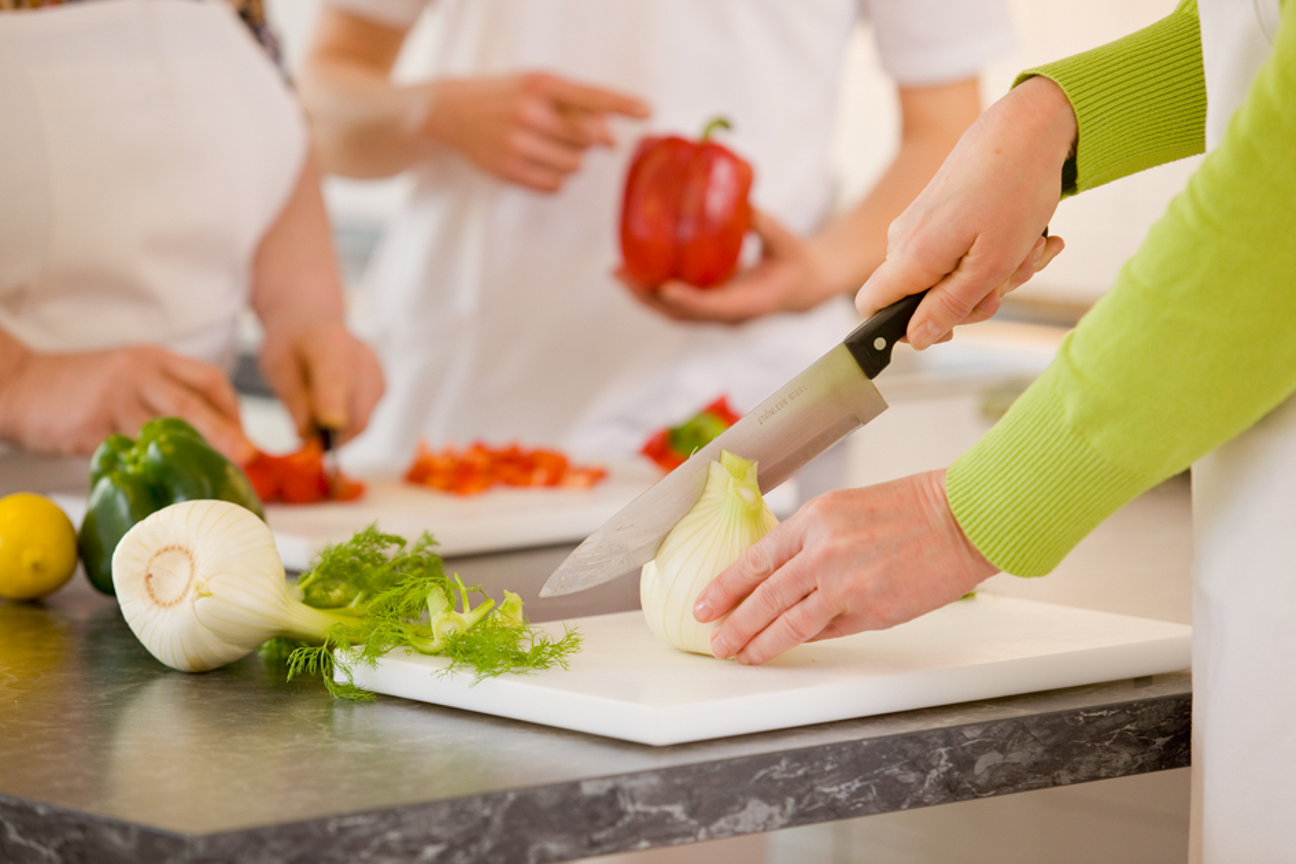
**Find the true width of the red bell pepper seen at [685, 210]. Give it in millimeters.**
96 mm

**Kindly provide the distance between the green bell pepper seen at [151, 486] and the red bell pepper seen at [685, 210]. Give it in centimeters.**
61.0 cm

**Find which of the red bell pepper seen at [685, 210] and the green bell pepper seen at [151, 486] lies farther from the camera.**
The red bell pepper

